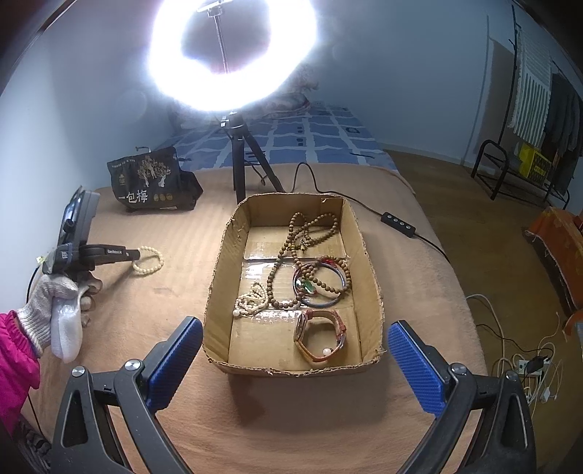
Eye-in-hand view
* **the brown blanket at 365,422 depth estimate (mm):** 183
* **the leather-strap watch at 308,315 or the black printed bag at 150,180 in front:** leather-strap watch
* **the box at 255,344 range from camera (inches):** 9.6
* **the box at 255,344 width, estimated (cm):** 18.5
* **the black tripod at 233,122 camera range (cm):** 32.7
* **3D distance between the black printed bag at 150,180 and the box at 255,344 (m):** 0.405
